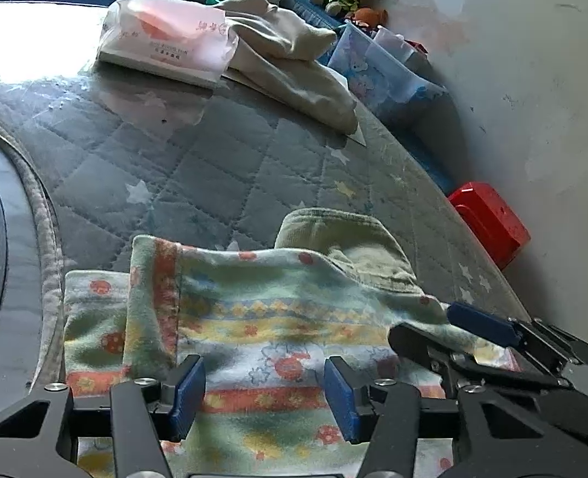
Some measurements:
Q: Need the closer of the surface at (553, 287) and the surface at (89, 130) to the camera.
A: the surface at (89, 130)
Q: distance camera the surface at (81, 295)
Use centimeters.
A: 16.7 centimetres
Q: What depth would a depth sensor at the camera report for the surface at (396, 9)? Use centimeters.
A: 163.3 centimetres
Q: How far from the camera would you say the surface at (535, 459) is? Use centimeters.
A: 5.8 centimetres
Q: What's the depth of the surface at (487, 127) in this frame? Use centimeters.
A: 144.6 centimetres
